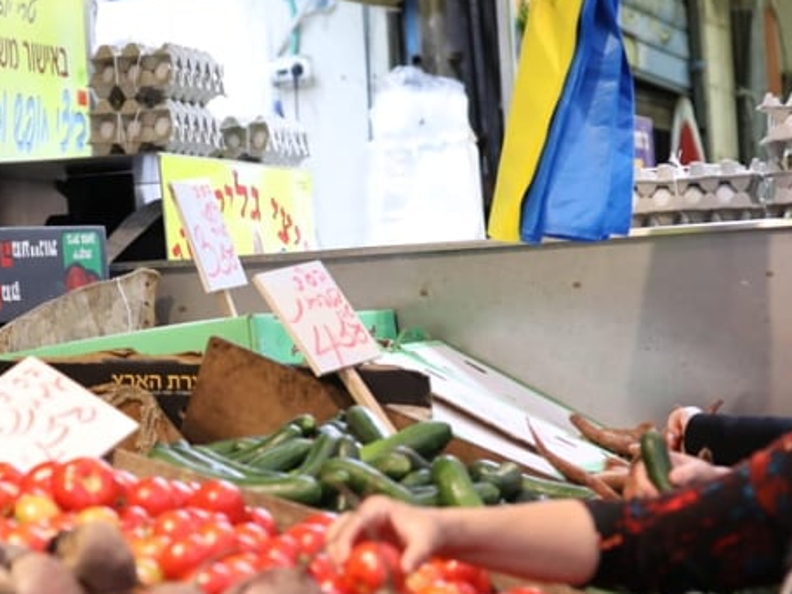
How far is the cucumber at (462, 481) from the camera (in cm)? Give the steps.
Endpoints: (433, 461), (486, 504)
Physical size ≈ 13.7 cm
Size in the image = sqrt((486 - 433)^2 + (504 - 461)^2) = 68 px
Focal length ≈ 2100 px
Distance from the camera = focal length * physical size / size in the image = 2100 * 13.7 / 68 = 423.1 cm
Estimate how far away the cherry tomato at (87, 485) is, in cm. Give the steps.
Endpoints: (52, 488), (123, 488)
Physical size ≈ 11.3 cm
Size in the image = 123 - 52 = 71 px
Distance from the camera = focal length * physical size / size in the image = 2100 * 11.3 / 71 = 334.2 cm
